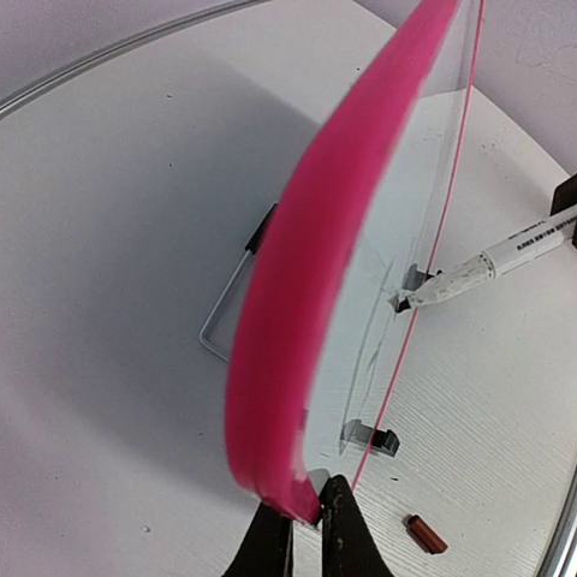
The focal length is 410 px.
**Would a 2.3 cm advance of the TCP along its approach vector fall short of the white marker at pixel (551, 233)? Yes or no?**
yes

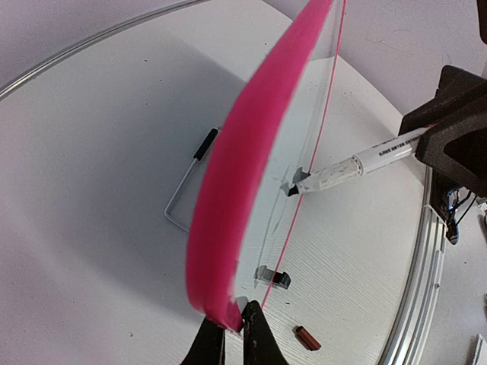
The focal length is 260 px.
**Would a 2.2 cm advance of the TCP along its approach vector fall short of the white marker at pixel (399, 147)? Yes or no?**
yes

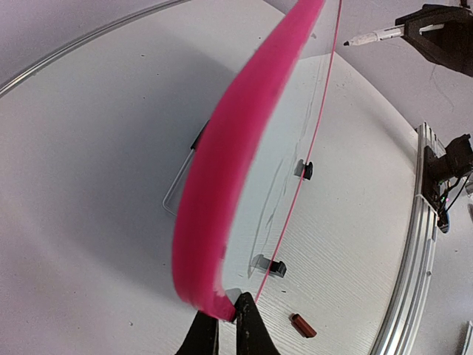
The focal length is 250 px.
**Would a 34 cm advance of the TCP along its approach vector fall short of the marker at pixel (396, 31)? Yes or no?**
no

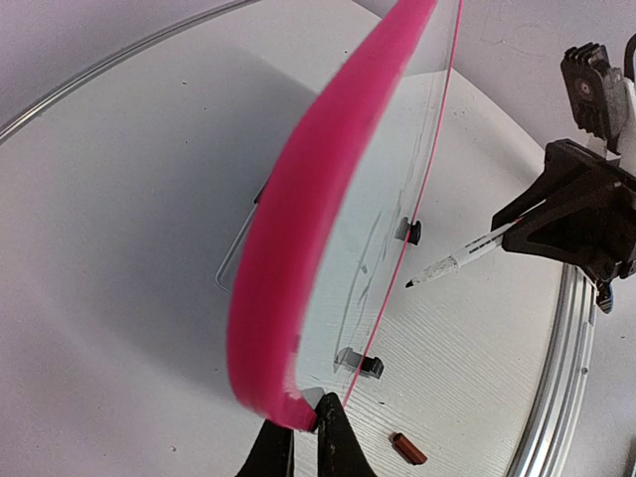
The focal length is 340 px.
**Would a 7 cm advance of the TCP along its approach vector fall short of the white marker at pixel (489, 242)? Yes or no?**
yes

